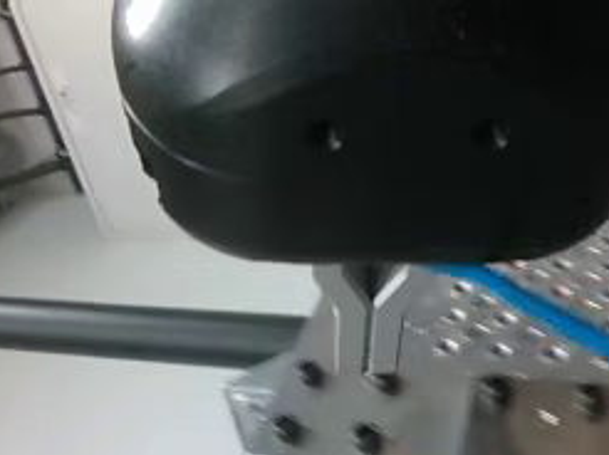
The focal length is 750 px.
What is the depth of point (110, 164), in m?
1.710
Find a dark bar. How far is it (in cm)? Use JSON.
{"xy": [184, 337], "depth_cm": 38.4}
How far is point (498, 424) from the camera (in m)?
0.254
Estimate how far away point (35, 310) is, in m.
0.418
